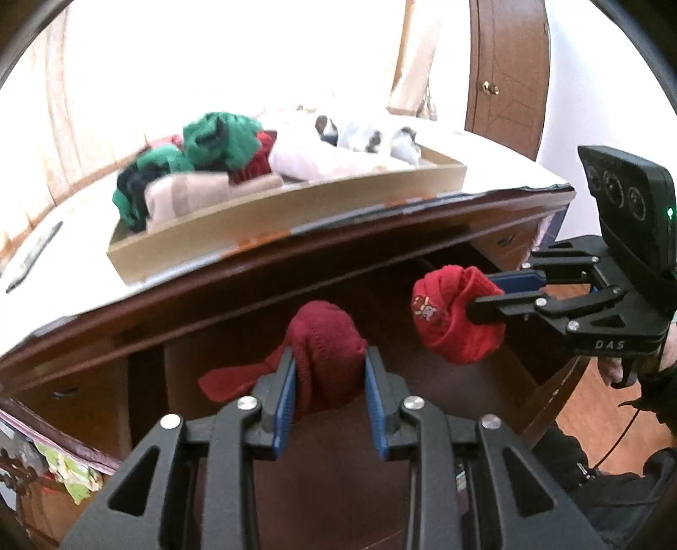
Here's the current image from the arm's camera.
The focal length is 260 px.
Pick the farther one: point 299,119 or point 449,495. For point 299,119 versus point 449,495, the deeper object is point 299,119.
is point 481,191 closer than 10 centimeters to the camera No.
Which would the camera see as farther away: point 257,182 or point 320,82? Of point 257,182 and point 320,82, the one sitting further away is point 320,82.
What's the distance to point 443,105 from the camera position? Point 443,105 lies at roughly 71.8 centimeters from the camera.
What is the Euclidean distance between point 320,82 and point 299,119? The actual distance between point 320,82 and point 299,119 is close to 46.6 centimeters.
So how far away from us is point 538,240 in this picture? Looking through the camera, point 538,240 is about 48.5 centimeters away.
